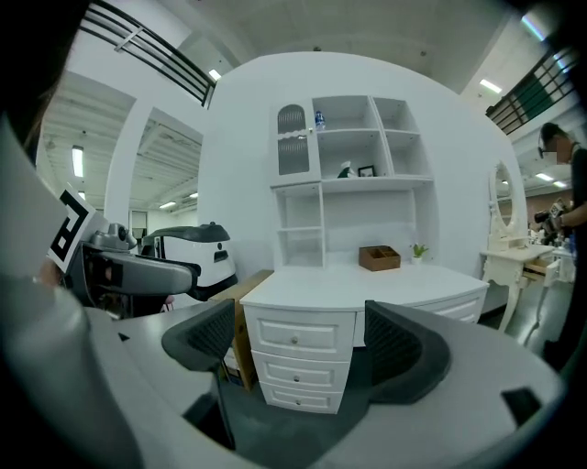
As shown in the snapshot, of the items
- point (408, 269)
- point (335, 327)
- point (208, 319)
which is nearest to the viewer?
point (208, 319)

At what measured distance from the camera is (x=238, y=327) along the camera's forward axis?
579 mm

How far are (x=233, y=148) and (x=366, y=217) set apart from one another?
1431mm

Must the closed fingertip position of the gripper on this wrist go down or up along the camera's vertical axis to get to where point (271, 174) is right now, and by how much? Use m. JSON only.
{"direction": "up", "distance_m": 0.404}

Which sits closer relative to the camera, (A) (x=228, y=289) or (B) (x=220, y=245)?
(A) (x=228, y=289)

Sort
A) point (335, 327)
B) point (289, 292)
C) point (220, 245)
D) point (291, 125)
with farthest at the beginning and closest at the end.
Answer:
point (220, 245)
point (291, 125)
point (289, 292)
point (335, 327)

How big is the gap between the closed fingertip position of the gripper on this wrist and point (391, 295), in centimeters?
47.1

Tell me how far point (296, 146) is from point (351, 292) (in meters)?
0.809

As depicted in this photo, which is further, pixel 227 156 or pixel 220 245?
pixel 227 156

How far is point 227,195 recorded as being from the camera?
1274mm

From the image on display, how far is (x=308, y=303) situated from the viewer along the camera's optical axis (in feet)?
1.368

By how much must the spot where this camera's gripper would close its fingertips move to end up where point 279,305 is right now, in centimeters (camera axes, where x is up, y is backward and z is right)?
(-17.9, -31.2, -4.4)

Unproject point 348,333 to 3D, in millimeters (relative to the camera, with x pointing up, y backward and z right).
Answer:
(-323, -374, 171)

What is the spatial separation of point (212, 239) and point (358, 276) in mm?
928

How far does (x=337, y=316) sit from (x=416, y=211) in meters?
0.945

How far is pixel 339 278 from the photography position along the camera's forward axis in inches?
24.57

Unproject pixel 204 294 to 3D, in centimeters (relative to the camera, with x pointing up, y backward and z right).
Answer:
(-39.9, -77.4, -59.6)

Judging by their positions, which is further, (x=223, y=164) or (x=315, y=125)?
(x=223, y=164)

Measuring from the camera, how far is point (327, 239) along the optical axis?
1.000 m

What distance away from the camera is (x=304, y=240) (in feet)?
3.409

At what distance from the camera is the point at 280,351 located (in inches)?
16.79

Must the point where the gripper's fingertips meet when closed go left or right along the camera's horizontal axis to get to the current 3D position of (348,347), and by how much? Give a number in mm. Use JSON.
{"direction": "right", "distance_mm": 187}

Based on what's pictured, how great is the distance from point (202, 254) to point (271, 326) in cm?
65.1

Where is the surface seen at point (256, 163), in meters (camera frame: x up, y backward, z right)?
(0.649, -1.173, -0.355)

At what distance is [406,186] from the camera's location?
748mm

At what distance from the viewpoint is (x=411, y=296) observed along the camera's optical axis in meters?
0.360

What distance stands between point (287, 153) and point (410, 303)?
90.6cm
